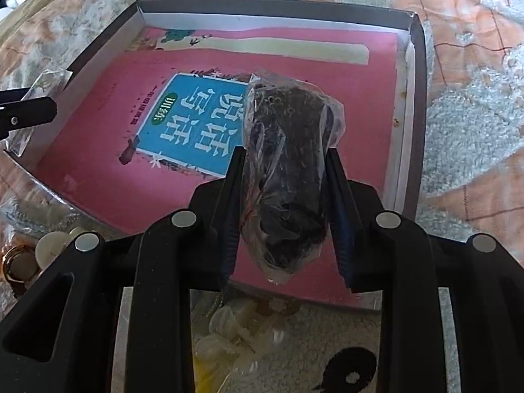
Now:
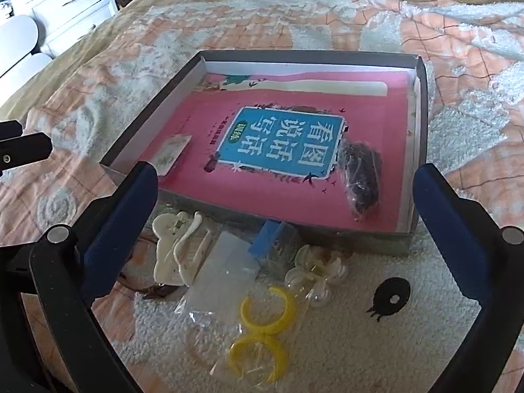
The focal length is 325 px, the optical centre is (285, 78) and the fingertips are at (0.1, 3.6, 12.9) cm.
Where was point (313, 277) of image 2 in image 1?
[235, 351]
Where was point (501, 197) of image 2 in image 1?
[518, 237]
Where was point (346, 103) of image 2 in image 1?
[311, 71]
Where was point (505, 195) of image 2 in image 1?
out of view
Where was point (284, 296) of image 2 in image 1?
[194, 368]
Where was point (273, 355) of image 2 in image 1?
out of view
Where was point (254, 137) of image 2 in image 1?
[183, 118]
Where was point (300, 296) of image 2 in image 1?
[216, 371]
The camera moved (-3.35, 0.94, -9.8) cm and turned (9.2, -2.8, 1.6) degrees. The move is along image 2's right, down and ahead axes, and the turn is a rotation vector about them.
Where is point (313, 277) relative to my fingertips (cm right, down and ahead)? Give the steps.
Match in image 1: (235, 351)
Lens distortion: too large to triangulate
Depth ≈ 18.8 cm
Right of the camera ≈ 1.9 cm
Down from the camera ≈ 13.4 cm
From the fingertips = (right, down, depth) − fingertips = (1.9, 13.4, 18.8) − (0.1, 3.6, 12.9) = (1.8, 9.8, 5.9) cm
Is that point where the fingertips would close? no
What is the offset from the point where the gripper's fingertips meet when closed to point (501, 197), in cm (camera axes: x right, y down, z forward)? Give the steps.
Match in image 1: (518, 237)
Lens distortion: too large to triangulate
Depth ≈ 20.8 cm
Right of the camera ≈ 17.5 cm
Down from the camera ≈ 9.7 cm
From the fingertips = (right, down, depth) − fingertips = (17.5, 9.7, 20.8) − (0.1, 3.6, 12.9) = (17.4, 6.1, 7.9) cm
Is that point where the fingertips would close? no
